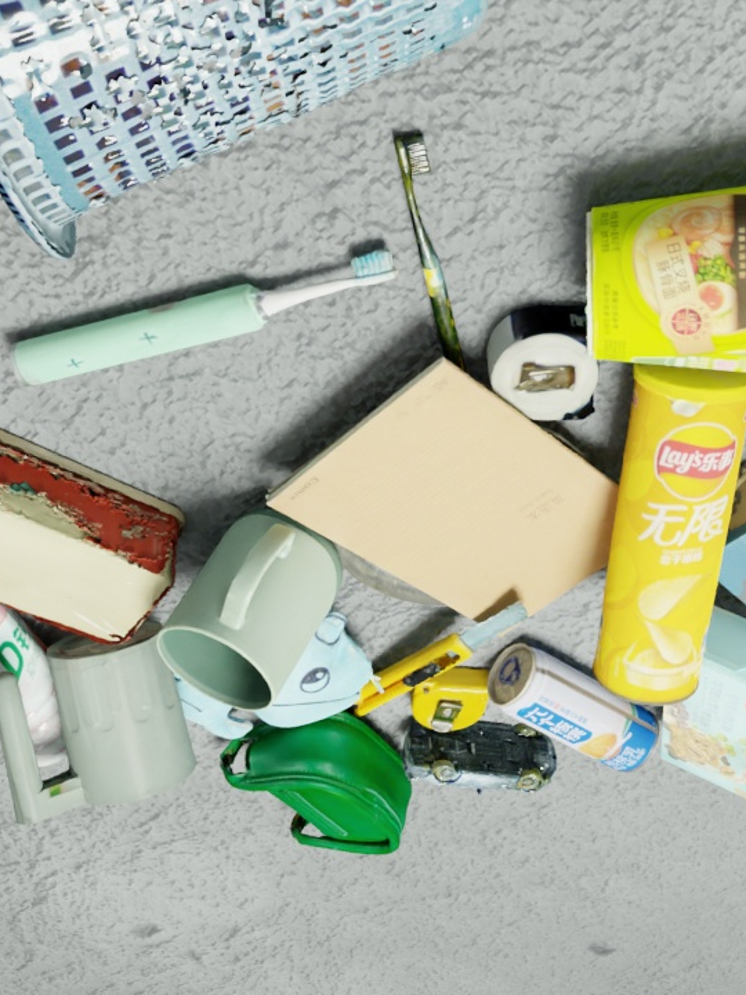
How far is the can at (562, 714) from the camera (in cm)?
94.5
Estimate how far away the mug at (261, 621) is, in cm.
78.2
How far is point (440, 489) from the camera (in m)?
0.784
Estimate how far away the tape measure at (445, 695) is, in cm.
94.9
